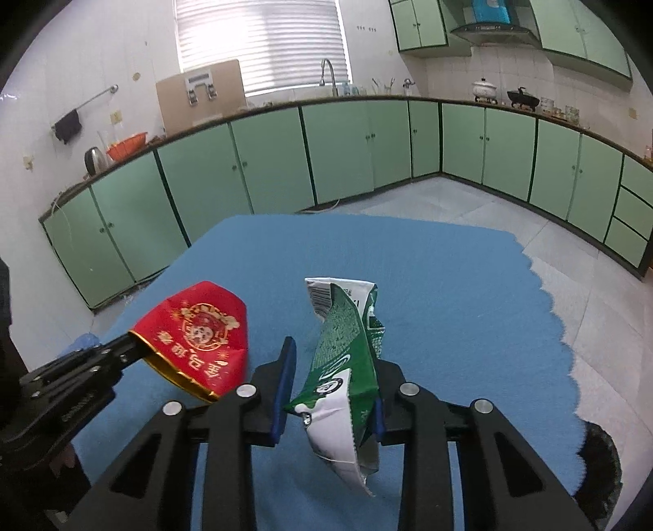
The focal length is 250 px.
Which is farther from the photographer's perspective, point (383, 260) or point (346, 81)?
point (346, 81)

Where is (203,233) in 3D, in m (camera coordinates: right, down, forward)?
(-0.747, -0.274, 1.362)

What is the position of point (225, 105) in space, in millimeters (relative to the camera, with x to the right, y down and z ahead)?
(-638, -1071, 1191)

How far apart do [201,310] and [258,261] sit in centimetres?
18.7

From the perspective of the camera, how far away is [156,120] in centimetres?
117.2

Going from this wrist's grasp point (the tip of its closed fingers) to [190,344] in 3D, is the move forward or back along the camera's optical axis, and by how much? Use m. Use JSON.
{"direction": "forward", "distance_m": 0.022}

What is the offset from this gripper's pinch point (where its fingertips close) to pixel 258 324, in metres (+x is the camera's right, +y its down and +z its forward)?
(-0.073, 0.011, 0.121)

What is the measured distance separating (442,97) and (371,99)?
139.4 centimetres

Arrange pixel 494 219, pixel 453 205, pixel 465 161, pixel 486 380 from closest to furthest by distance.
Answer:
pixel 486 380 < pixel 494 219 < pixel 453 205 < pixel 465 161

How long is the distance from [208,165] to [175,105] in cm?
50.9

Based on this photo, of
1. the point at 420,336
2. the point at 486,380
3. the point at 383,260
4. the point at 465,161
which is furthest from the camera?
the point at 465,161

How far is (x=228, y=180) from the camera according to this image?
4.214 ft

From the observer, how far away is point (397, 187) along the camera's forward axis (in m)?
1.95

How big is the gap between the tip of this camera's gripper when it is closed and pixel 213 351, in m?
0.09

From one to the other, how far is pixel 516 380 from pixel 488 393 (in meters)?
0.03

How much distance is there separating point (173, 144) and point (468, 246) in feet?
4.60

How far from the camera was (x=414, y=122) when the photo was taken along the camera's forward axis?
1683 mm

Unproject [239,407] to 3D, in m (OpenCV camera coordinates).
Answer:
(-0.027, 0.040, 0.067)

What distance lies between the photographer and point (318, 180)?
1572 mm

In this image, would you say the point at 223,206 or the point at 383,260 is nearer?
the point at 383,260

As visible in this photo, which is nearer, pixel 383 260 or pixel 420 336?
pixel 420 336

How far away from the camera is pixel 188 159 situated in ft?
3.60

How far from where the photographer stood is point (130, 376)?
0.670 feet

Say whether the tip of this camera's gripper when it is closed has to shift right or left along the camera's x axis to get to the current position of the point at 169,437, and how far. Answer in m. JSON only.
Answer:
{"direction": "left", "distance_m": 0.046}

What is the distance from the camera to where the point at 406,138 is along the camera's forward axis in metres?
1.72

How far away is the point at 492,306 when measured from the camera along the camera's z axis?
0.22 metres

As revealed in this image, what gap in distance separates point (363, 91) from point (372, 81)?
6.58 inches
